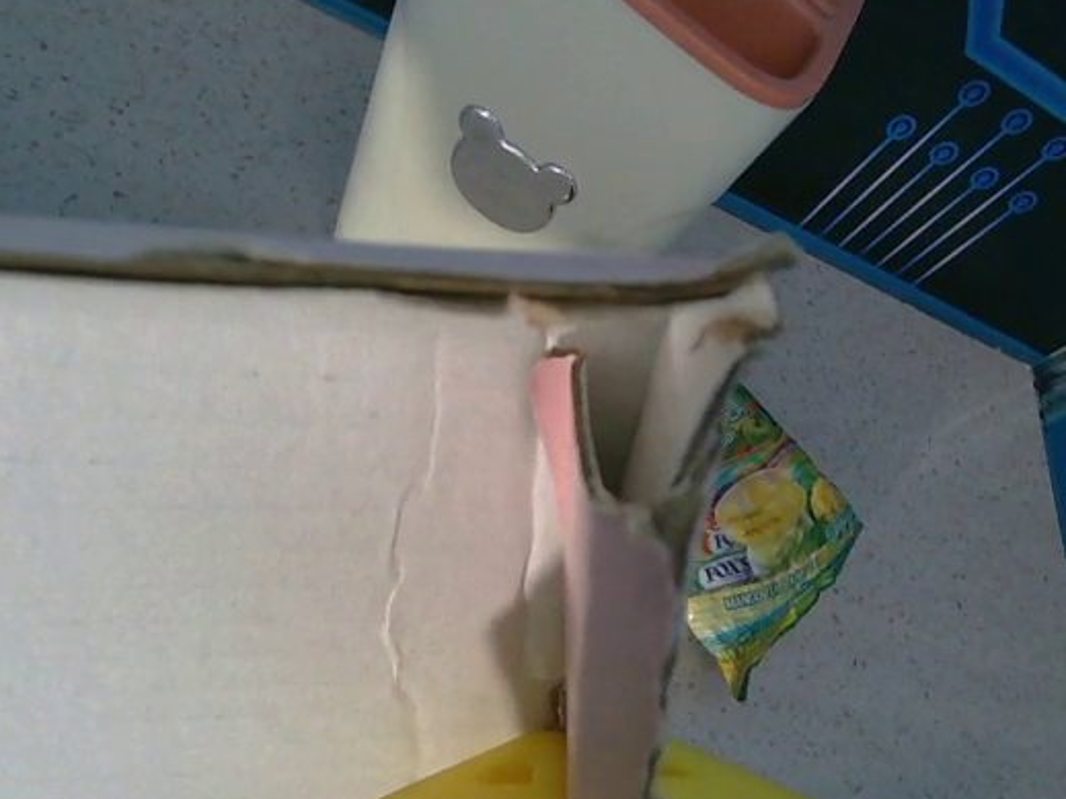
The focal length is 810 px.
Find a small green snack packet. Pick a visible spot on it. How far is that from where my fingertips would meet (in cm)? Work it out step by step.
Where the fingertips would meet: at (588, 775), depth ≈ 9.3 cm
Small green snack packet: at (769, 541), depth ≈ 37.7 cm
Ahead = object depth − fingertip depth = 37.7 − 9.3 = 28.4 cm
Right of the fingertips ≈ 8.9 cm
Down from the fingertips ≈ -0.4 cm
Straight-line distance = √(ahead² + right² + down²) = √(28.4² + 8.9² + (-0.4)²) = 29.8 cm
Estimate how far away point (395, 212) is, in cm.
31.9
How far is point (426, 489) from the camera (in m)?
0.111
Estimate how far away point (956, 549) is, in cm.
50.2
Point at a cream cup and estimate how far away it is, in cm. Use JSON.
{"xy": [574, 99], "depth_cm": 24.6}
